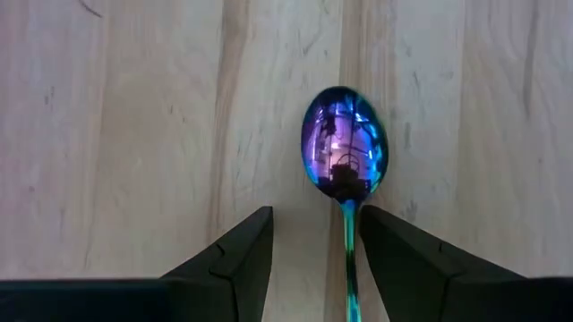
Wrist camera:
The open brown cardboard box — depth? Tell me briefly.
I can't answer that: there isn't an open brown cardboard box in the photo.
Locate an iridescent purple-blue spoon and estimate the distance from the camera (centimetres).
x=345, y=148, 9.2 cm
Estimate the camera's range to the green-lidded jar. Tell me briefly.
I can't answer that: there isn't a green-lidded jar in the photo.
